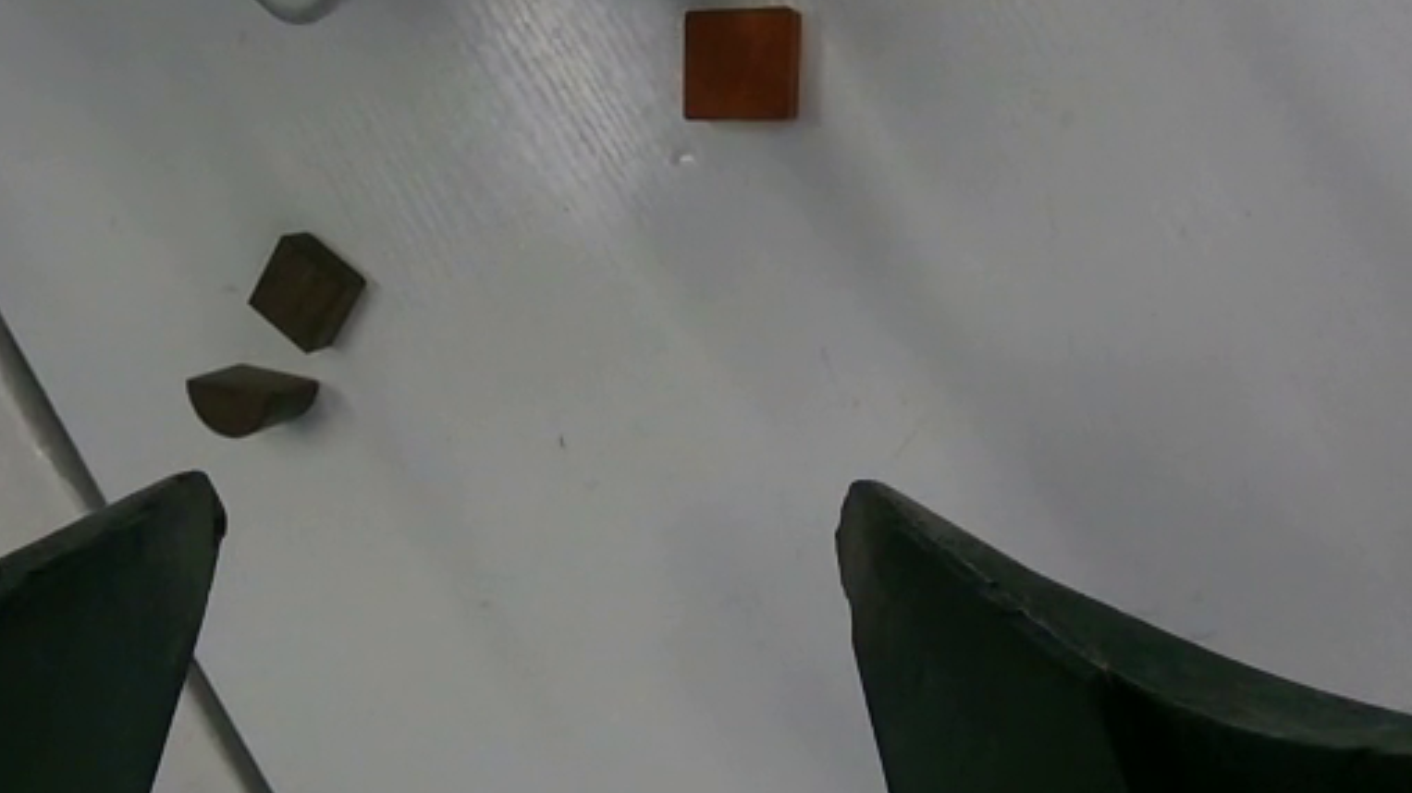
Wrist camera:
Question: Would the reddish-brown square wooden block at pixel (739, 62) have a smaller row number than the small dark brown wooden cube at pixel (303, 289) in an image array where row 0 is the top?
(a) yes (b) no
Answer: (a)

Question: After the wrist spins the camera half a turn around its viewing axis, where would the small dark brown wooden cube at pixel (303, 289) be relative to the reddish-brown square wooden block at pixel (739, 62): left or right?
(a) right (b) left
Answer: (a)

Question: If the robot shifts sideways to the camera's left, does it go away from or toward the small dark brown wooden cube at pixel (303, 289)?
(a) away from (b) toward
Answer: (b)

